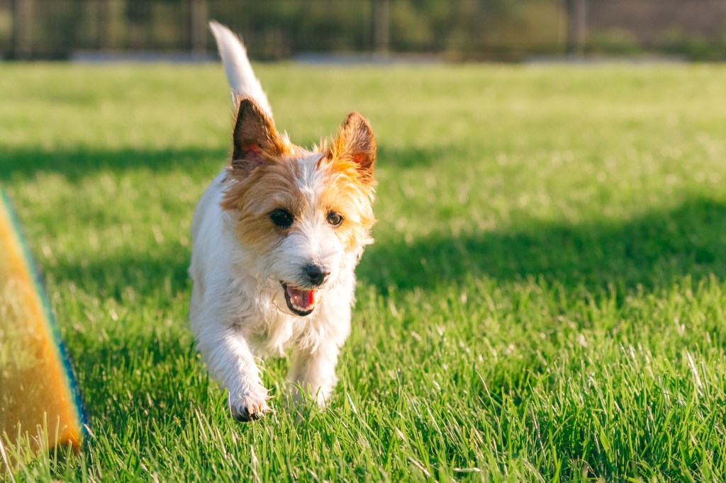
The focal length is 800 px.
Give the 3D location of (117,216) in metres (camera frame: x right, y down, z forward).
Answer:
(-1.93, -0.20, 6.29)

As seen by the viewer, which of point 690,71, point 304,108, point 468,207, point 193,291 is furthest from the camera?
point 690,71

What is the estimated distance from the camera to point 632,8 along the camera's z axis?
30.2m

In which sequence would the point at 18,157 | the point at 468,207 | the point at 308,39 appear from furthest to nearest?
the point at 308,39 → the point at 18,157 → the point at 468,207

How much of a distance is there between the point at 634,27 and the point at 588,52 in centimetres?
425

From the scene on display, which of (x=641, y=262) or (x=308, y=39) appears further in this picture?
(x=308, y=39)

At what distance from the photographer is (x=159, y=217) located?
6145 mm

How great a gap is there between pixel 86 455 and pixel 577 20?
26.4 meters

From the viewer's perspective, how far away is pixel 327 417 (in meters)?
2.69

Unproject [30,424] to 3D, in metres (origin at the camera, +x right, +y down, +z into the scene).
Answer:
(-1.23, 0.68, 2.95)

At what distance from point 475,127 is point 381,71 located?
9606mm

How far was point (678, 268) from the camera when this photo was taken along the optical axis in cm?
454

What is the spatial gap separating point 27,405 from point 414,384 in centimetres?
149

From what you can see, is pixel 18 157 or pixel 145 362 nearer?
pixel 145 362

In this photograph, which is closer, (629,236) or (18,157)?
(629,236)

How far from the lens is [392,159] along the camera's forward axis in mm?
8875

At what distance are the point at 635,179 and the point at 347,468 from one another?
5.67 meters

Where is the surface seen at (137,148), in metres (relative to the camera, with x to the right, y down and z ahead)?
(-2.63, -1.09, 9.34)

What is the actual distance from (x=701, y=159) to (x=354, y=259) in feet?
20.3

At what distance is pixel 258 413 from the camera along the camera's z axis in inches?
101

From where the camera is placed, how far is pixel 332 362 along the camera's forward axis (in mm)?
3135

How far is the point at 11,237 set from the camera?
5543 mm

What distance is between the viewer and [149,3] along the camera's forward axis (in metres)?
29.7
